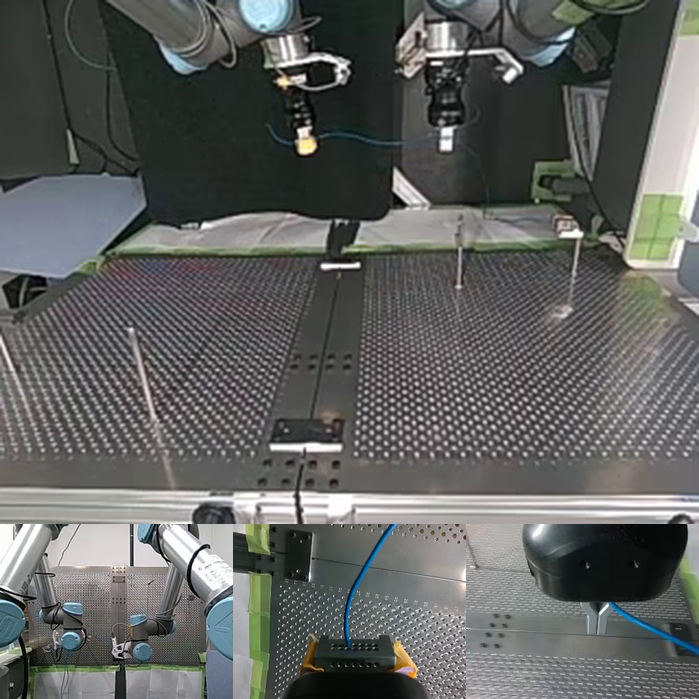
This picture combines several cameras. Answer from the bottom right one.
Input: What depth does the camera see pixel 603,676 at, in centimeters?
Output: 47.6 cm
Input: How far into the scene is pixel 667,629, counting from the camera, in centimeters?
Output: 57.1 cm
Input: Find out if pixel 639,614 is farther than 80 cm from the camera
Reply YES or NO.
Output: NO
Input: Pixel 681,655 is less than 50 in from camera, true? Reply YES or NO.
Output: YES
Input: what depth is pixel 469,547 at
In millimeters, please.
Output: 656 mm
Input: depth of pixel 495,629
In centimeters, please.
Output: 54.4 cm
